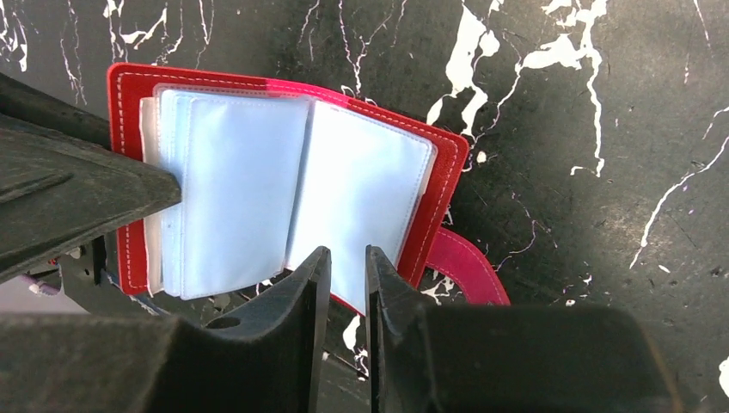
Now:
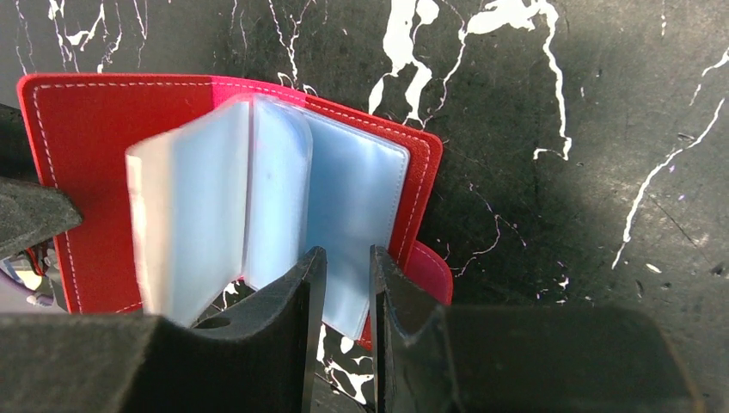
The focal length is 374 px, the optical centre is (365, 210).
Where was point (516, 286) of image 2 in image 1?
[545, 282]
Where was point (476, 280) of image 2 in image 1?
[510, 276]
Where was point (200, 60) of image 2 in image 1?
[263, 68]
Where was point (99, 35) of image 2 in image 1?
[157, 36]
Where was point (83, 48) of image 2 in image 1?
[137, 47]
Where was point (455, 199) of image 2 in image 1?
[498, 205]
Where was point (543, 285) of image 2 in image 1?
[569, 281]
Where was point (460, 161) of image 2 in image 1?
[505, 173]
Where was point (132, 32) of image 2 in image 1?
[194, 36]
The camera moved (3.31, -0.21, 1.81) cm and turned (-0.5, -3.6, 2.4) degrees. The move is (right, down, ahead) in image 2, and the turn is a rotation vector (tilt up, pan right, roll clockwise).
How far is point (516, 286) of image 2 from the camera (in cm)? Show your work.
Match in image 1: (545, 282)
Lens distortion: small
Corrected for the turn = (545, 282) rotated by (0.5, 3.6, -2.4) degrees = (577, 273)
Disparity in x = 577 - 516 = 61 px
Pixels from centre = 577 - 365 = 212 px
Depth = (focal length * move right - pixels from centre * move ahead) / disparity = (374 * 3.31 - 212 * 1.81) / 61 = (1237.94 - 383.72) / 61 = 854.22 / 61 = 14.0 cm
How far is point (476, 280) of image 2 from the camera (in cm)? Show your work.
Match in image 1: (510, 276)
Lens distortion: small
Corrected for the turn = (510, 276) rotated by (0.5, 3.6, -2.4) degrees = (540, 268)
Disparity in x = 540 - 476 = 64 px
Pixels from centre = 540 - 365 = 175 px
Depth = (focal length * move right - pixels from centre * move ahead) / disparity = (374 * 3.31 - 175 * 1.81) / 64 = (1237.94 - 316.75) / 64 = 921.19 / 64 = 14.4 cm
